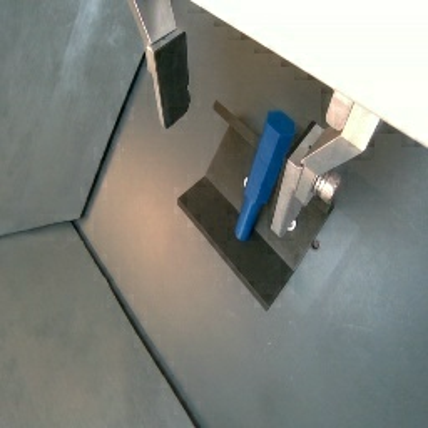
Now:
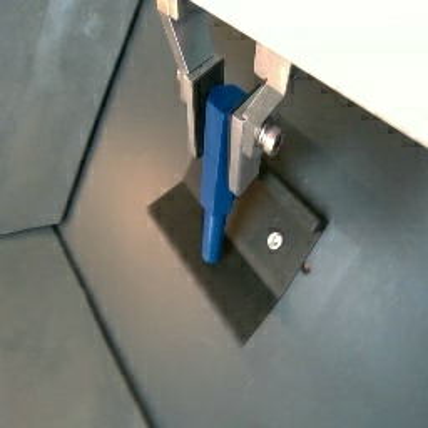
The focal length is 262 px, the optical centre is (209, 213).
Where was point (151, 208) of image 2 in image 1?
[180, 198]
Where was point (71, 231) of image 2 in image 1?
[90, 225]
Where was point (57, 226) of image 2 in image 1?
[76, 221]
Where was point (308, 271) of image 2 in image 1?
[317, 247]
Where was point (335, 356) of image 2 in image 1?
[340, 314]
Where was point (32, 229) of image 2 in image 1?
[51, 225]
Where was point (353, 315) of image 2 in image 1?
[355, 280]
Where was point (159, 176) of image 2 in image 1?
[181, 172]
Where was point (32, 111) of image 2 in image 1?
[57, 113]
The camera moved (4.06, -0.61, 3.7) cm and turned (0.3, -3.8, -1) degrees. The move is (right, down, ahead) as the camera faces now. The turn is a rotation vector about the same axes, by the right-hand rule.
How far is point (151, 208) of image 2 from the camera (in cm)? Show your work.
In image 1: (180, 198)
Lens distortion: small
With the camera's turn undone = (180, 198) rotated by (-0.3, 3.8, 1) degrees = (198, 199)
Disparity in x = 198 - 151 = 47 px
Pixels from centre = 198 - 209 = -11 px
Depth = (focal length * move right - pixels from centre * move ahead) / disparity = (262 * 4.06 - (-11) * 3.7) / 47 = (1063.72 - (-40.7)) / 47 = 1104.42 / 47 = 23.5 cm
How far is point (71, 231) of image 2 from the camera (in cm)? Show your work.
In image 1: (90, 225)
Lens distortion: small, but non-square pixels can throw off triangulation
Depth: about 35.8 cm
